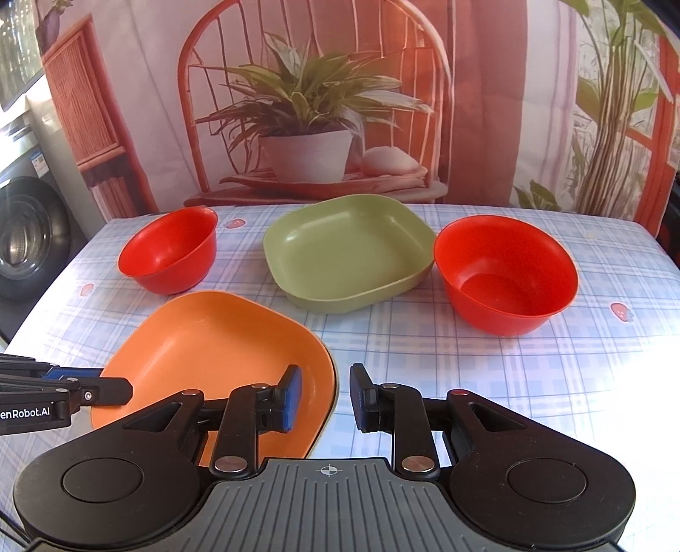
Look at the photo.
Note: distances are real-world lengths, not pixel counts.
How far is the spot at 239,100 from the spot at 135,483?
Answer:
The distance of the spot at 239,100 from the spot at 135,483 is about 0.495 m.
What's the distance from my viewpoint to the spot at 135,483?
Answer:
From where the picture was taken, the spot at 135,483 is about 0.045 m away.
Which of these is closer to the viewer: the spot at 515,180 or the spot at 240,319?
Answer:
Comparing the spot at 515,180 with the spot at 240,319, the nearer to the camera is the spot at 240,319.
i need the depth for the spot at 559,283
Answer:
Measured from the camera, the spot at 559,283 is 0.201 m away.
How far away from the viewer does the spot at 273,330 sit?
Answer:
Along the camera's viewing axis, the spot at 273,330 is 0.184 m out.
